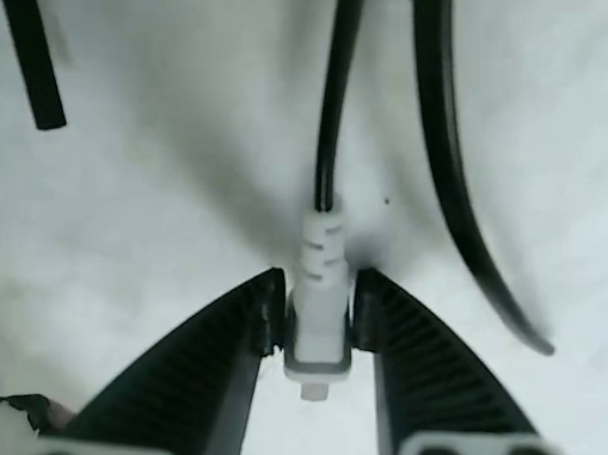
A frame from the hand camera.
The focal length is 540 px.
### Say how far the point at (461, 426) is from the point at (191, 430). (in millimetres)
approx. 42 millimetres

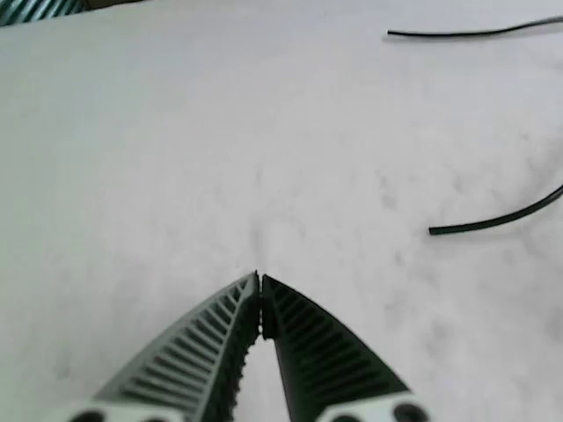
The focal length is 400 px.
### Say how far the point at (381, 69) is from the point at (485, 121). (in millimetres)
approx. 61 millimetres

